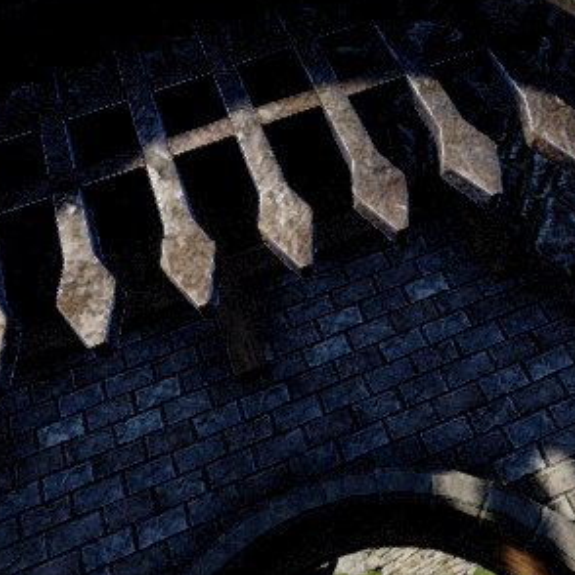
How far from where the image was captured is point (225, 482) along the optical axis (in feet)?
14.7

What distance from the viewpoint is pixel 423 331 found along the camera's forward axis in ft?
15.5

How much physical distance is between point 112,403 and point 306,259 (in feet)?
8.44

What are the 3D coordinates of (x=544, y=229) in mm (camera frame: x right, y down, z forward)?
(1883, -424, 4370)

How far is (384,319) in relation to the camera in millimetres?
4830

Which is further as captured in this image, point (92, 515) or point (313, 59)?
point (92, 515)

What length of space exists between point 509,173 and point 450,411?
5.74 ft

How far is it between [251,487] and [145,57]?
3.02 metres

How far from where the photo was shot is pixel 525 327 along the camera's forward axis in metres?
4.62

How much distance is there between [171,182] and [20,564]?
290 cm

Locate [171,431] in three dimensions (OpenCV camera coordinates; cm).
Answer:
(-82, 103, 471)

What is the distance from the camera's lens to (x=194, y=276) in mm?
3005

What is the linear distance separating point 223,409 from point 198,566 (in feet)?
3.54

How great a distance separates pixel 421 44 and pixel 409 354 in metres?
2.22

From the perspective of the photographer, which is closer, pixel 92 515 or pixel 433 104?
pixel 433 104

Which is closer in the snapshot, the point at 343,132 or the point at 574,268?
the point at 343,132

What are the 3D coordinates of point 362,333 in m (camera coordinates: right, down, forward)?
(0.60, 0.35, 4.81)

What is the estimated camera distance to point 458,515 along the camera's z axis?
4035 millimetres

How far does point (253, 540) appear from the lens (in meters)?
4.03

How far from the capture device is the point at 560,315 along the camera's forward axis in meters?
4.61

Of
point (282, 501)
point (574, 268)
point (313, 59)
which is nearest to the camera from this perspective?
point (313, 59)

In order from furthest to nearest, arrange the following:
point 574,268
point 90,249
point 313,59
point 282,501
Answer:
point 574,268 → point 282,501 → point 313,59 → point 90,249

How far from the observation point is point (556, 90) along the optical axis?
3629 millimetres
